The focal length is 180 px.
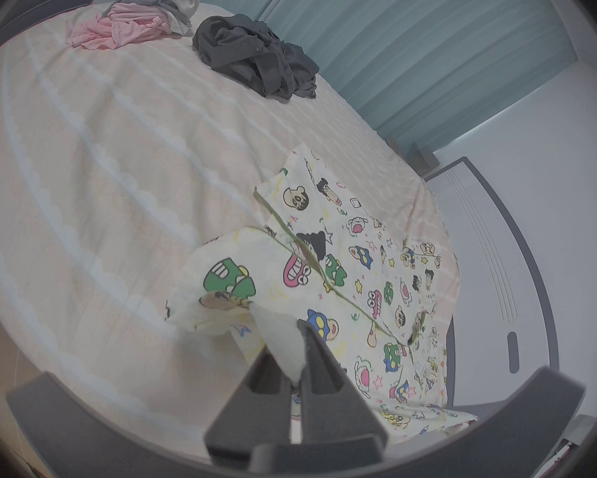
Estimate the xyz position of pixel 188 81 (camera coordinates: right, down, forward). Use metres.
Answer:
(-0.191, -0.273, 0.214)

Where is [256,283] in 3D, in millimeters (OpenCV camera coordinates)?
(-41, 43, 172)

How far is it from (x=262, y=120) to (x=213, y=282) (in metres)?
0.301

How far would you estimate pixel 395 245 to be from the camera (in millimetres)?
444

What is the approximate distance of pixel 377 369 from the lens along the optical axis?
0.239 metres

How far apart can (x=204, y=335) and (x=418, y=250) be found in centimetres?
56.7

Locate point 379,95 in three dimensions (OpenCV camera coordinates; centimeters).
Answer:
(61.2, -105.8, 104.2)

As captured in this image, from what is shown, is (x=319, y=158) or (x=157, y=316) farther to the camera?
(x=319, y=158)

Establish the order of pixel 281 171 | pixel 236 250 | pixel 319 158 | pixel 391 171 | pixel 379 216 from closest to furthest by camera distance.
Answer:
pixel 236 250, pixel 281 171, pixel 319 158, pixel 379 216, pixel 391 171

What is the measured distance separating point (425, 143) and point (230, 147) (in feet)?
5.818

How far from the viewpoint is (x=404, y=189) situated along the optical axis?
0.683 metres

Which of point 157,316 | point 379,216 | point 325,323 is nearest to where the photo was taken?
point 157,316

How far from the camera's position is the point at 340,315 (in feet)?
0.731

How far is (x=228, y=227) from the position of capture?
7.42 inches

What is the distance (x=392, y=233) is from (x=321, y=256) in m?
0.326

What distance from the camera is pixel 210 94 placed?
0.772ft

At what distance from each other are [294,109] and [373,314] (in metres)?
0.500

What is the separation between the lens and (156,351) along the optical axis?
10.5 cm

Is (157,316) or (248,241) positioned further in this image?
(248,241)

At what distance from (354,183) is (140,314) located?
0.472 m

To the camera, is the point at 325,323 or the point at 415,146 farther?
the point at 415,146

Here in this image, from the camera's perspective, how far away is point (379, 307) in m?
0.288

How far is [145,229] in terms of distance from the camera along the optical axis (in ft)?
0.431
